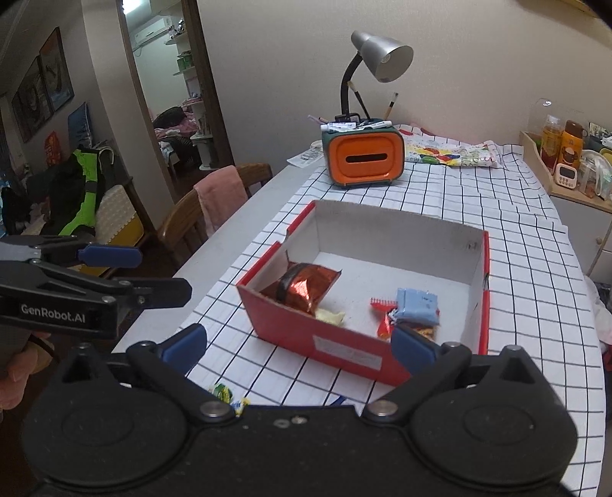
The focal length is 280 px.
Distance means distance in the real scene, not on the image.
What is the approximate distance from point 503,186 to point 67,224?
199.8 cm

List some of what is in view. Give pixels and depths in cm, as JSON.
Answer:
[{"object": "loose yellow-green snack", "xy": [226, 394], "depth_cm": 31.9}, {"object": "red box", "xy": [344, 346], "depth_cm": 28.9}, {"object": "checked tablecloth", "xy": [536, 306], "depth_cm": 34.2}]

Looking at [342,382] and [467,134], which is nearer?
[342,382]

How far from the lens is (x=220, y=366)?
37.0cm

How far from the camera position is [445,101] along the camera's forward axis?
31.50 inches

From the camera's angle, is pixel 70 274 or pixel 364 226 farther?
pixel 364 226

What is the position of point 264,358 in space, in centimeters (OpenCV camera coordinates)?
(-5.0, 13.5, 37.4)

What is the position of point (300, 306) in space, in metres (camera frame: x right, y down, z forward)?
(-0.001, 0.055, 0.330)

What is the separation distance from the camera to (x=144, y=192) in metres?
1.906

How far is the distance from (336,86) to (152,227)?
1.684 meters

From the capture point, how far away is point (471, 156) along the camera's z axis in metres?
0.697

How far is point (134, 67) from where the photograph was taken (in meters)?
1.509

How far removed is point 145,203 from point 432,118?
198.8 centimetres

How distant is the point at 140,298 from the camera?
136 mm

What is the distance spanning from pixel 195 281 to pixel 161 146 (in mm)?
3283

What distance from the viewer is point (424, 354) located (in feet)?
0.313

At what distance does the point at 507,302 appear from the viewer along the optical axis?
14.39 inches

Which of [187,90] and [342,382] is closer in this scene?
[342,382]
